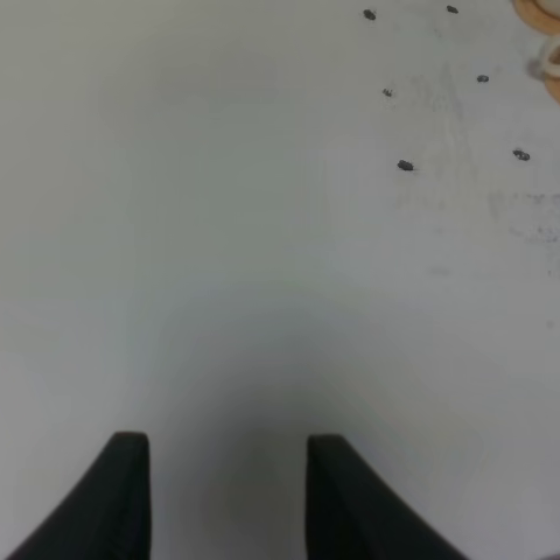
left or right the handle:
right
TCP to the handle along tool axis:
34.7 cm
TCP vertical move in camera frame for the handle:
up
